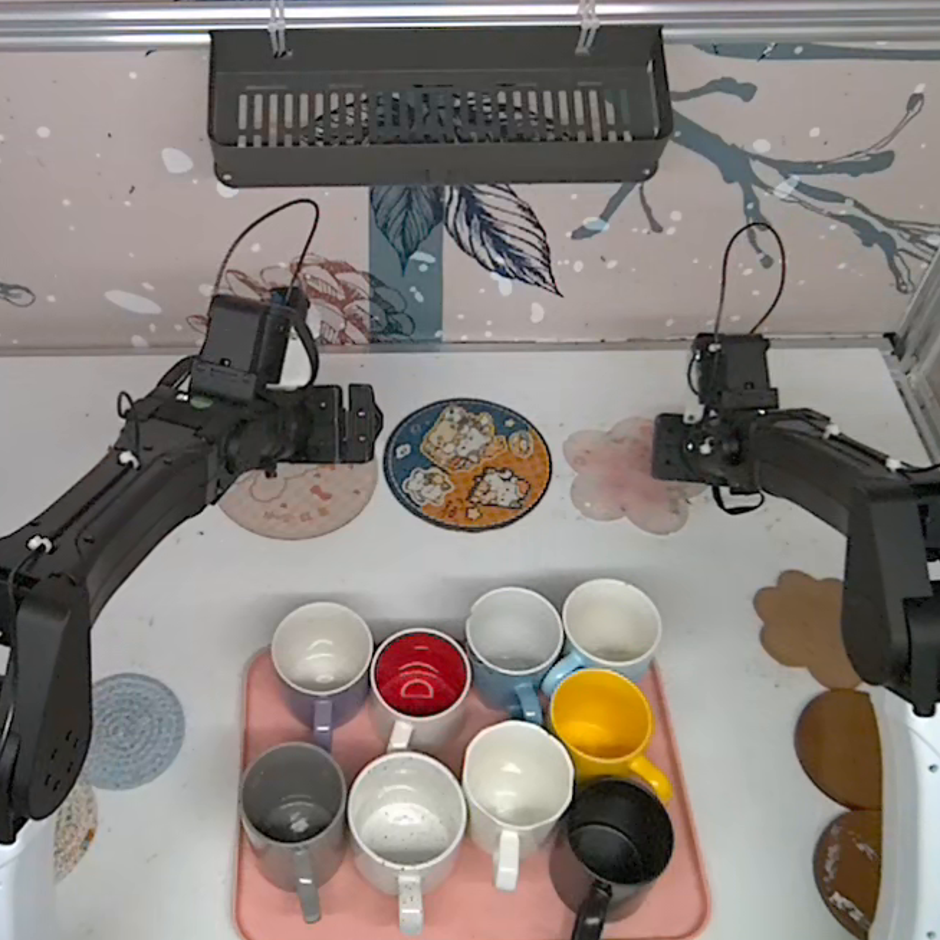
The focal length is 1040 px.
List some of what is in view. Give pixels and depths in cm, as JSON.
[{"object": "blue cartoon round coaster", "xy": [475, 462], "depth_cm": 113.1}, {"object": "pink serving tray", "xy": [567, 821], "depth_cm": 78.0}, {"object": "black mug", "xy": [615, 837], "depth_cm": 85.7}, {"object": "lavender mug", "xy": [322, 653], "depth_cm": 94.7}, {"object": "grey mug", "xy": [292, 801], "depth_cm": 86.6}, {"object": "white blue mug", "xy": [611, 624], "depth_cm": 92.6}]
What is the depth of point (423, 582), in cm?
103.6
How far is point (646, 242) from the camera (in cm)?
117.3
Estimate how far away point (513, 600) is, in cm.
89.4
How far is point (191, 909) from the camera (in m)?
0.85
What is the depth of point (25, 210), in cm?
112.7
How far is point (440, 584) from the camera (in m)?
1.04
